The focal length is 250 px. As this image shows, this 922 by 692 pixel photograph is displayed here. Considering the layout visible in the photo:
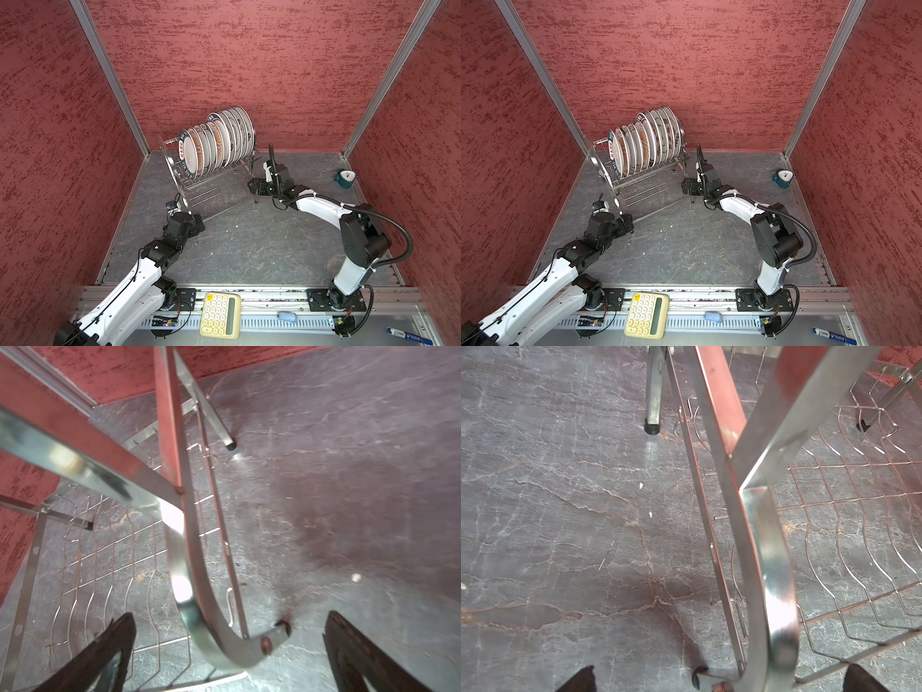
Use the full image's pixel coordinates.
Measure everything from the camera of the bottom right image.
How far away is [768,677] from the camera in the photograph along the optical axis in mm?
71

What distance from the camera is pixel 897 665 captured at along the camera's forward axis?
219mm

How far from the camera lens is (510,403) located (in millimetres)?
257

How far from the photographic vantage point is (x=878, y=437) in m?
0.362

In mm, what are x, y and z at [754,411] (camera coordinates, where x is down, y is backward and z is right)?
(-27, -68, 17)

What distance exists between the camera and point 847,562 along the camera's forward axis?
0.845 feet

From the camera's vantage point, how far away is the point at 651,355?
213 mm

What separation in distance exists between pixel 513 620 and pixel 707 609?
5.43 inches

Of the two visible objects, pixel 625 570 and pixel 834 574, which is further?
pixel 834 574

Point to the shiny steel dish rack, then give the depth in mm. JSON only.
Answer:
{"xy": [767, 585], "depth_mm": 69}

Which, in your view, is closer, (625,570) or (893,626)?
(625,570)

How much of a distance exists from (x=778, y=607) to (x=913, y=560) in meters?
0.326

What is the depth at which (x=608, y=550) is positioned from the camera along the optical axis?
21.6 cm

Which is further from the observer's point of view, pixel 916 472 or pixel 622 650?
pixel 916 472

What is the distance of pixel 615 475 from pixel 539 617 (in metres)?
0.124

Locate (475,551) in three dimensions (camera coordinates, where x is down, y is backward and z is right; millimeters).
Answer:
(23, -199, -153)

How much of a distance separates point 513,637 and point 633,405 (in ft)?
0.733

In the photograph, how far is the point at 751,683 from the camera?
0.268ft
